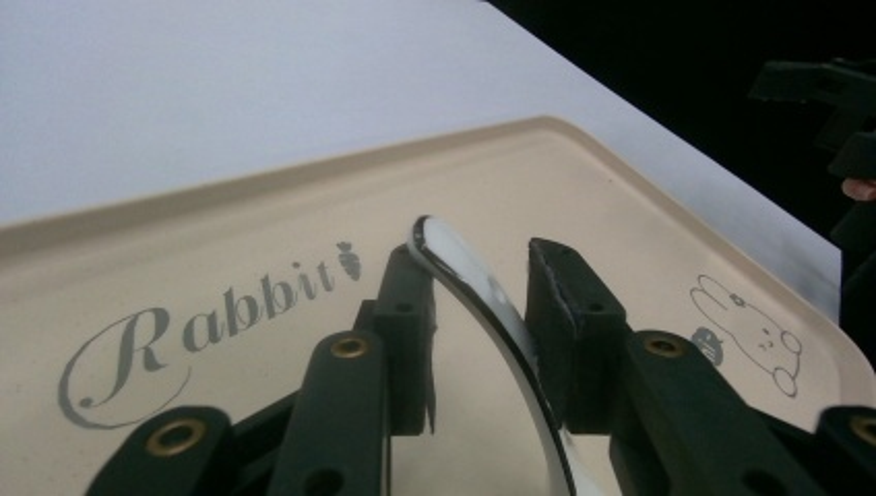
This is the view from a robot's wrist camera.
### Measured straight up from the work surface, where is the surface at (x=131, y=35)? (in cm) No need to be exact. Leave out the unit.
0

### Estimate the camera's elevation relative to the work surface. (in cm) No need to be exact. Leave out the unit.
14

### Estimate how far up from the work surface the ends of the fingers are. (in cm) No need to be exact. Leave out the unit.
6

